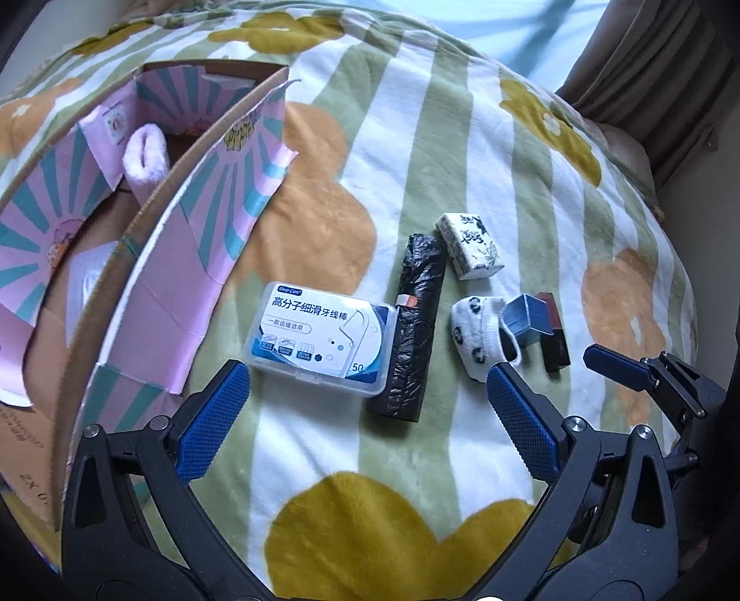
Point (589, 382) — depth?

9.1in

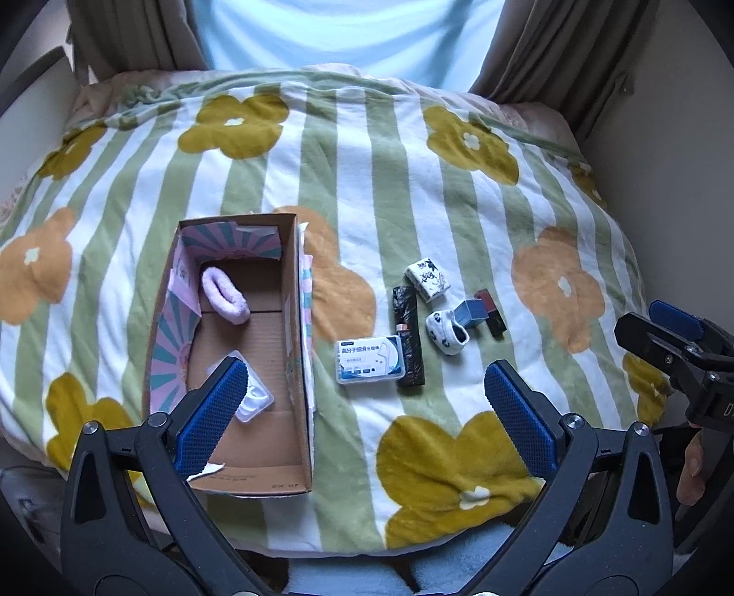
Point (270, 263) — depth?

15.8in

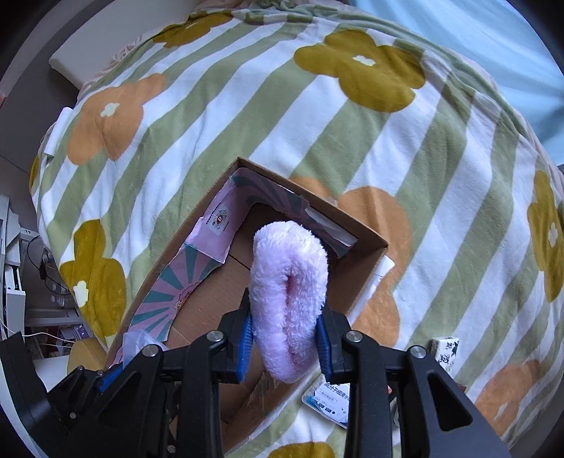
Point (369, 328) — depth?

9.6in

